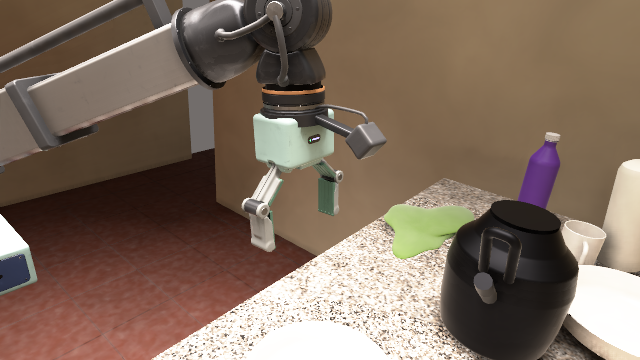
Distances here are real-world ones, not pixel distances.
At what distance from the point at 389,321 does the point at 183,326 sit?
4.778 feet

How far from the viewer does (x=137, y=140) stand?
3461 millimetres

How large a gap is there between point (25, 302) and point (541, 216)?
7.658ft

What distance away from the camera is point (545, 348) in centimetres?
68.6

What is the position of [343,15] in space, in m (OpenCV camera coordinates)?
(0.115, -0.808, 1.960)

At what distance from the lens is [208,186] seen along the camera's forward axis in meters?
3.384

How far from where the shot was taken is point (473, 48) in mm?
1613

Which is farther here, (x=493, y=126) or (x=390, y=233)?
(x=493, y=126)

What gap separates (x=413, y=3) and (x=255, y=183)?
61.14 inches

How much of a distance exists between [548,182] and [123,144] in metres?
3.221

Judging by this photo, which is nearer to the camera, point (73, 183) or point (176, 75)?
point (176, 75)

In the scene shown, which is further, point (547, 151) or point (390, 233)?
point (547, 151)

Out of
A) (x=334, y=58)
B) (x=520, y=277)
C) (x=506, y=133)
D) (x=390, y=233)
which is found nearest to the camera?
(x=520, y=277)

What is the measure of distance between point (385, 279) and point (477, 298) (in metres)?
0.264

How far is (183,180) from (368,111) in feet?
6.770

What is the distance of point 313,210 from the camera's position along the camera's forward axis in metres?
2.457

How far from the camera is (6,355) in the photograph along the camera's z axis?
5.579 ft

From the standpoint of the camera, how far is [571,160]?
4.902 ft

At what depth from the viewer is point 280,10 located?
33.3 centimetres

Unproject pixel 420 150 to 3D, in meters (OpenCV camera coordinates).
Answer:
(0.475, -0.139, 1.884)

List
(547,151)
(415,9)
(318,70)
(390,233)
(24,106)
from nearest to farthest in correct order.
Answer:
1. (318,70)
2. (24,106)
3. (390,233)
4. (547,151)
5. (415,9)

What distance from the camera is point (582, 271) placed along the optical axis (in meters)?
0.872

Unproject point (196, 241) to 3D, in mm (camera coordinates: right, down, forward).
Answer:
(-806, 401, 2603)
